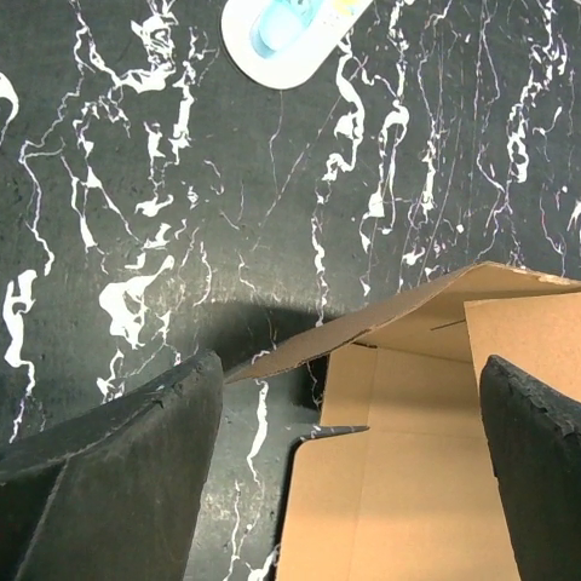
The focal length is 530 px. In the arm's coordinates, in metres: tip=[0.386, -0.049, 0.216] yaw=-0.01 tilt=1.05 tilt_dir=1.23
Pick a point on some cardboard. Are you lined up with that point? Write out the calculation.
Cardboard: pixel (393, 513)
Spot straight below the gripper: (193, 347)
Gap right in the picture: about 0.146 m
Gap up in the picture: about -0.123 m
Picture right, in the arm's axes = (cos(yaw), sin(yaw)) = (cos(-0.01), sin(-0.01)) = (1.000, -0.010)
Picture up, in the arm's axes = (-sin(yaw), cos(yaw)) = (0.010, 1.000)
Move = gap right * picture right + gap up * picture up = 0.146 * (1.000, -0.010) + (-0.123) * (0.010, 1.000) = (0.145, -0.124) m
New position = tip + move = (0.386, -0.049) + (0.145, -0.124) = (0.531, -0.173) m
Distance to move = sqrt(0.145^2 + (-0.124)^2) = 0.191 m
Lined up (within 0.02 m)? 0.191 >= 0.02, so no
